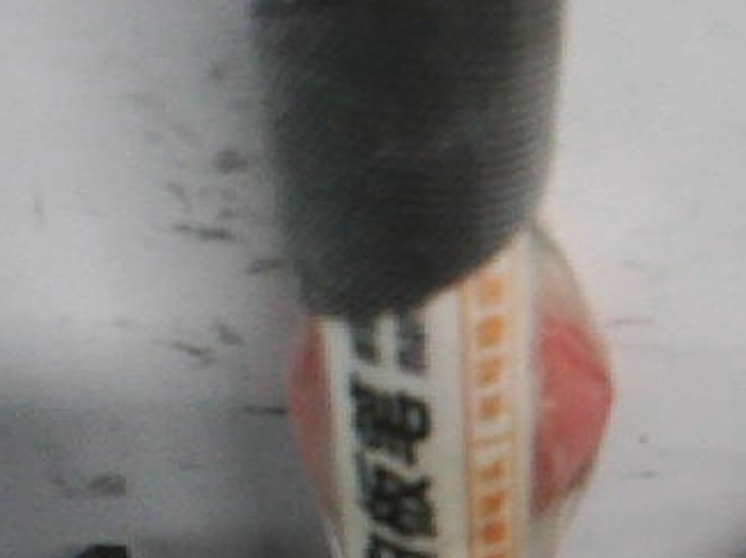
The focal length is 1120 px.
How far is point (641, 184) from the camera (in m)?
0.101
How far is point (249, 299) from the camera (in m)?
0.107
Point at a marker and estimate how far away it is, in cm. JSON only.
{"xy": [453, 414], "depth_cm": 8.4}
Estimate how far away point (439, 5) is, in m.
0.072
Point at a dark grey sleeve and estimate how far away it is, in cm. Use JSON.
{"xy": [407, 10], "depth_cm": 7.2}
